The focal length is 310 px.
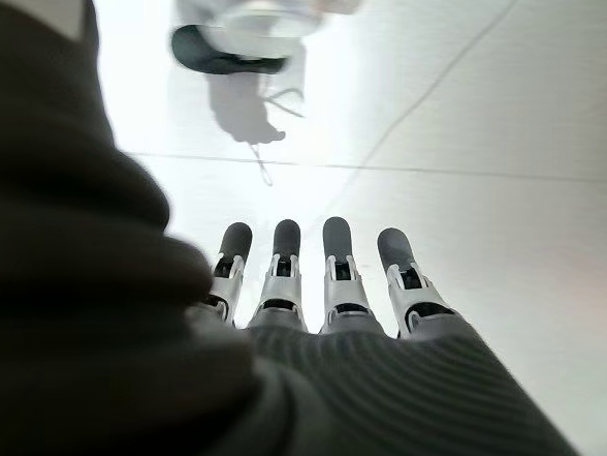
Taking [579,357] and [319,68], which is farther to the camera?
[579,357]

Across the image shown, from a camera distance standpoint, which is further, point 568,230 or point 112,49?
point 568,230

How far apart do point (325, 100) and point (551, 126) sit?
0.417m

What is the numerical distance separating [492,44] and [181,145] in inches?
21.48

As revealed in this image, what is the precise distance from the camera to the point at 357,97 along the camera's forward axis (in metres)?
0.534

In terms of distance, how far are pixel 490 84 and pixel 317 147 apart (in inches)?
12.51

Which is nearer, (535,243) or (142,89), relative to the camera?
(142,89)

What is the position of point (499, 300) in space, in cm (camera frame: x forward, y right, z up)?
(68.4, 42.0, -15.6)

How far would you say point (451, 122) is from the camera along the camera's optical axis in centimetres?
56.8

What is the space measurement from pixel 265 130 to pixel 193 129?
0.118 metres

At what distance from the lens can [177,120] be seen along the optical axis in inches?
18.89

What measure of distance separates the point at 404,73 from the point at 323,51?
0.143 metres

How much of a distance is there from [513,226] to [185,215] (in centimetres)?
63.3

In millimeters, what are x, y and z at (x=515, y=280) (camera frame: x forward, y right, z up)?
(675, 447, -112)

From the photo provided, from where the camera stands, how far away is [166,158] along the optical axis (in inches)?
19.20

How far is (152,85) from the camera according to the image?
45.9 cm

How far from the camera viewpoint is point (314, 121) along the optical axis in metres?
0.533

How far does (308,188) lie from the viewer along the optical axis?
55.9 centimetres

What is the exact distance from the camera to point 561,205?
0.632 metres

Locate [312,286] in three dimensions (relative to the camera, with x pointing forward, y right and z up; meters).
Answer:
(0.609, 0.018, -0.118)

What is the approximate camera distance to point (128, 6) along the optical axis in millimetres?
422
